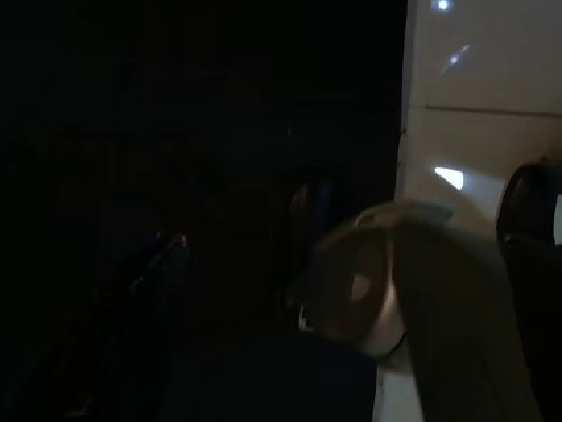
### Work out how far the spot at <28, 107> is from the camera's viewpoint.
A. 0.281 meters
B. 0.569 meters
B

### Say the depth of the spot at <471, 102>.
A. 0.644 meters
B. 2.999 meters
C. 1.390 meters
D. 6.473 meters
A

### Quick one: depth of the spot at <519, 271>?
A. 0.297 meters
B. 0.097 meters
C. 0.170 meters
B

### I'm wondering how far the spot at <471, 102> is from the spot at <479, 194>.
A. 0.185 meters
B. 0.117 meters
B

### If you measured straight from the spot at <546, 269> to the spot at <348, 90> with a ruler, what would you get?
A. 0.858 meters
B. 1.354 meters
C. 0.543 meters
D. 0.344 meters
C

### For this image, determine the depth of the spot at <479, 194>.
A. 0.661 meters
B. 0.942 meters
A

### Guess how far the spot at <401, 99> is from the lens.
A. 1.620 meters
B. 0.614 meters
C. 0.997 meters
B

